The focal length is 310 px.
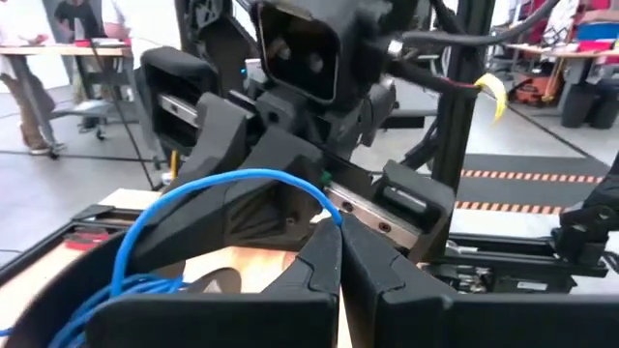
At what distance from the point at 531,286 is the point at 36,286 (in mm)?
828

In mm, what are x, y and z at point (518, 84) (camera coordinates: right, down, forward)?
(2712, -1210, 4067)

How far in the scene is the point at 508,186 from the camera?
2.193 meters

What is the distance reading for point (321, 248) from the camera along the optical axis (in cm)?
7.7

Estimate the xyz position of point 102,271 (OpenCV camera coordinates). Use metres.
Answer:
(-0.070, 0.032, 0.104)

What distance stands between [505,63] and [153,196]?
577.9cm

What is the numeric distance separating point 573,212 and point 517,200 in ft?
5.759

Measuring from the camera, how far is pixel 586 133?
3.190 meters

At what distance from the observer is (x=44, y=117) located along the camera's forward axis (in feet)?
8.692

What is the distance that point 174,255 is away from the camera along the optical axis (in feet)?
0.397

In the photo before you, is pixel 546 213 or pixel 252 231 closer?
pixel 252 231

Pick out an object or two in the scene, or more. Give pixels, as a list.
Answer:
- wire arches (191,185)
- blue wire (337,217)

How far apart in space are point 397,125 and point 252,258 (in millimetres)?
552

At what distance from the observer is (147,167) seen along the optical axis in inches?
102.29

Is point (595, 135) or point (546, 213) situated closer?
point (546, 213)

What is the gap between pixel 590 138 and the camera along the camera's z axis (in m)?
3.070

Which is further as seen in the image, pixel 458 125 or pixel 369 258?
pixel 458 125

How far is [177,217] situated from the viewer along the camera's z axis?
0.122 metres
